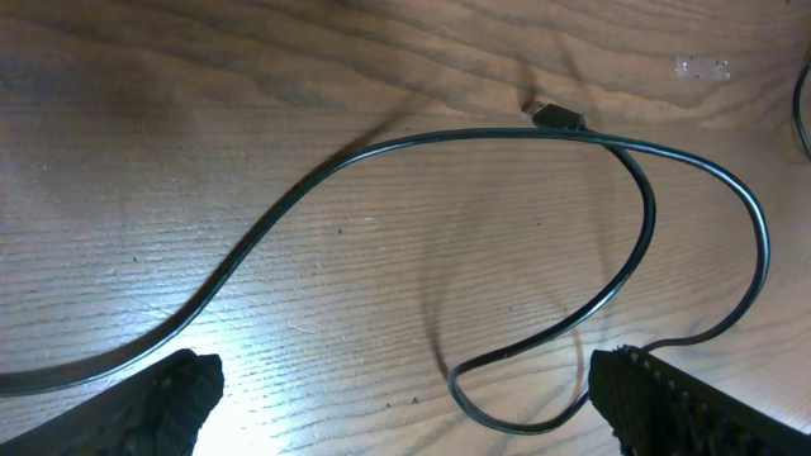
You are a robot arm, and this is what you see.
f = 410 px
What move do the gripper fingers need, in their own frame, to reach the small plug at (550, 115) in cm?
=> Go 7.8 cm to the right, 2.9 cm up and 15.9 cm forward.
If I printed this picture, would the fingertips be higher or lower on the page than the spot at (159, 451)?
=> The fingertips are higher in the picture.
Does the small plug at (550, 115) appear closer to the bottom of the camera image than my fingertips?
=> No.
